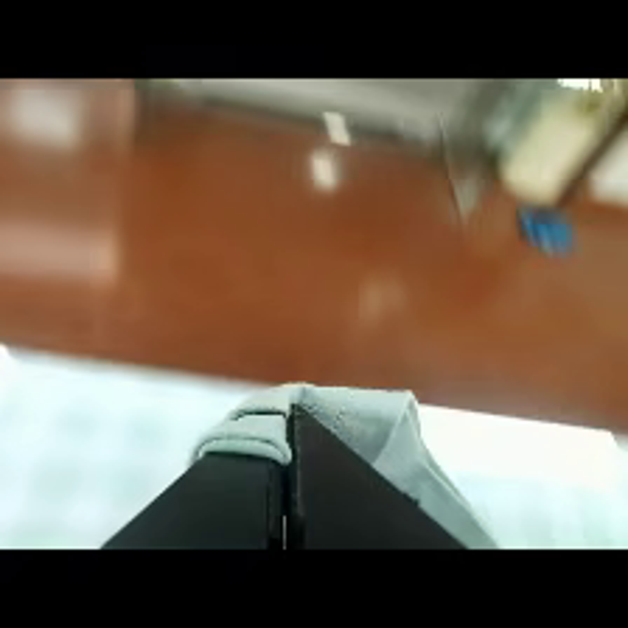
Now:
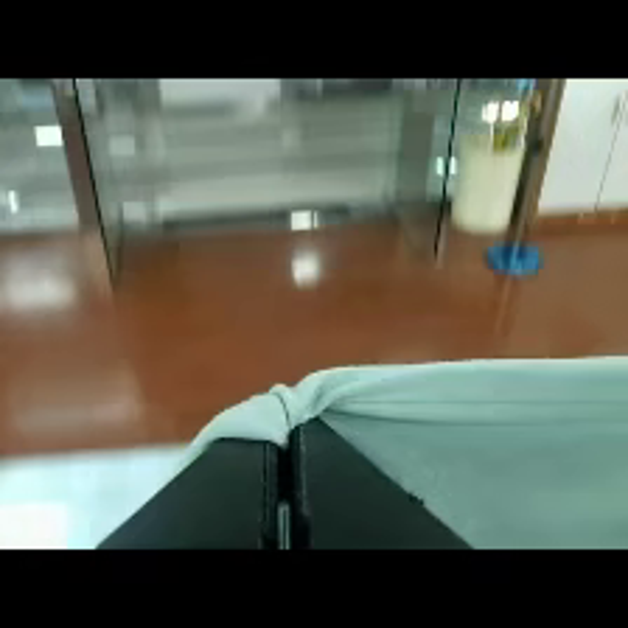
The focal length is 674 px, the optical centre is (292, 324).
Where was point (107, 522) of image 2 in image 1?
[47, 440]
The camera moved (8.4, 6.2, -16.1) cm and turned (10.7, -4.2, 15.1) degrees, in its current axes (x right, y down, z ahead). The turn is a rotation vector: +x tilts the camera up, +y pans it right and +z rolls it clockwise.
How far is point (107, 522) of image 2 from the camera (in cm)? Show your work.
Same point in image 1: (47, 440)
Lens distortion: small
Without the rotation = (47, 440) rotated by (-10.7, 4.2, -15.1) degrees = (145, 627)
Shift in y = 627 - 522 = 105 px
Pixels from centre = 627 - 324 = 303 px
Depth = (focal length · move down - pixels from centre · move ahead) / shift = (674 · 6.2 - 303 · (-16.1)) / 105 = (4178.8 - (-4878.3)) / 105 = 9057.1 / 105 = 86.3 cm
